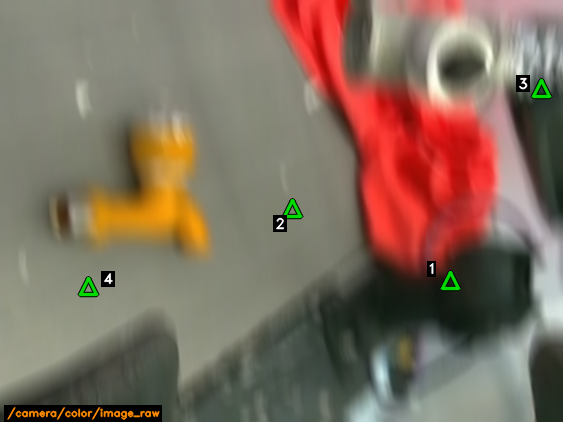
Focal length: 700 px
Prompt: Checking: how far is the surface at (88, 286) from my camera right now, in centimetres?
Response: 41.3 centimetres

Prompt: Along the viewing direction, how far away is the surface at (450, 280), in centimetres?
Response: 56.9 centimetres

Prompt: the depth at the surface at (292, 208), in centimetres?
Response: 56.9 centimetres

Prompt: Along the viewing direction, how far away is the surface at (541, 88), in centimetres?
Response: 21.0 centimetres

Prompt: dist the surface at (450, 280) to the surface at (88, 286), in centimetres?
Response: 29.5 centimetres

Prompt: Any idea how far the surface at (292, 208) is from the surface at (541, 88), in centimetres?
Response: 36.8 centimetres

